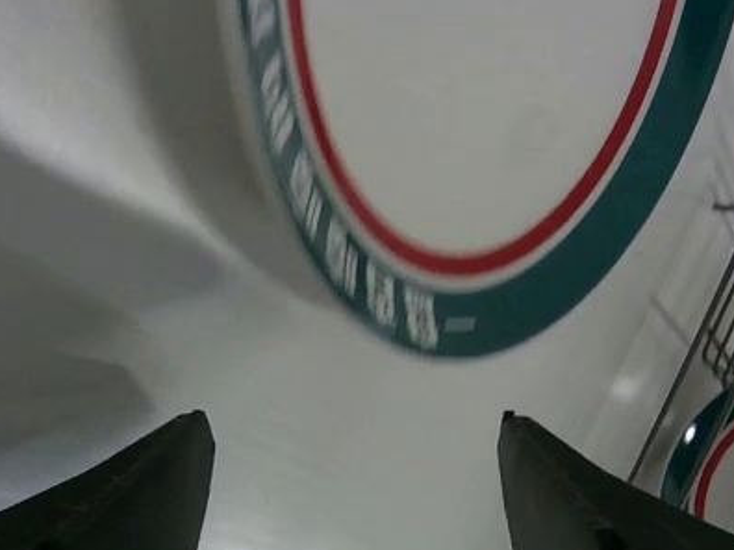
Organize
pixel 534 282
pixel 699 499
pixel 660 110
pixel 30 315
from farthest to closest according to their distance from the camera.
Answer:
pixel 699 499 → pixel 660 110 → pixel 534 282 → pixel 30 315

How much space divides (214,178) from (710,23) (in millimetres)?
186

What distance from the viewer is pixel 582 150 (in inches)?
9.17

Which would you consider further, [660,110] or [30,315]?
[660,110]

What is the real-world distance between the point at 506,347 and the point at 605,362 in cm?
12.1

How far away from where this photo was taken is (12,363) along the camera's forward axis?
124mm

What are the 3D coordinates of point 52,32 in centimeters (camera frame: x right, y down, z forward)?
(-4.7, -3.6, 11.4)

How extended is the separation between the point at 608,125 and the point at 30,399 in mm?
192

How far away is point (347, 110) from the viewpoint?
0.523 feet

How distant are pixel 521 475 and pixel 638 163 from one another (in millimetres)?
155

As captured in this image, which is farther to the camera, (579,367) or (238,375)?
(579,367)

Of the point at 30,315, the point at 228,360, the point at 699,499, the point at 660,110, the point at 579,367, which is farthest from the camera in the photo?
the point at 699,499

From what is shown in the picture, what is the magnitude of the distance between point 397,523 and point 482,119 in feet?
0.414

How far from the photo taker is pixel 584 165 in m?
0.236

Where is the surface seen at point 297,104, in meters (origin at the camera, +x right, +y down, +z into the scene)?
(-0.013, -0.033, 0.144)

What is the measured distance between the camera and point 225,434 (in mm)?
163

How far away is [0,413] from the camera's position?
12.4 centimetres

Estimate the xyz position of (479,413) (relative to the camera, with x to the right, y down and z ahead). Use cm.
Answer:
(3.8, 4.8, 24.5)

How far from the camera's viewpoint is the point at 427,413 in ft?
0.725

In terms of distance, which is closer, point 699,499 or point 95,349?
point 95,349

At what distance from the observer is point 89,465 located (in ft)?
0.459

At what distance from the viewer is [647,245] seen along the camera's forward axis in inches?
11.96

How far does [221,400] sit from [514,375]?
127mm
